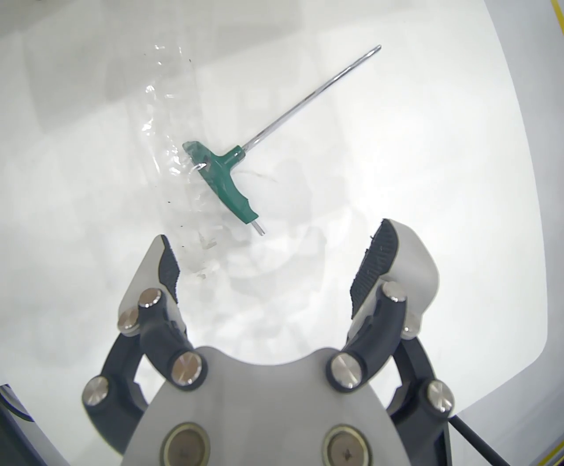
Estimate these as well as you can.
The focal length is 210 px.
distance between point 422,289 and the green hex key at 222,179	0.141 m
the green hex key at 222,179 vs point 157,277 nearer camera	Point 157,277
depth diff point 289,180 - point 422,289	0.103 m
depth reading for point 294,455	0.043 m
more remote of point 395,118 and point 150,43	Point 395,118
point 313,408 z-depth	0.050 m
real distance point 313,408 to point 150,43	0.239 m
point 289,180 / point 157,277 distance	0.122 m
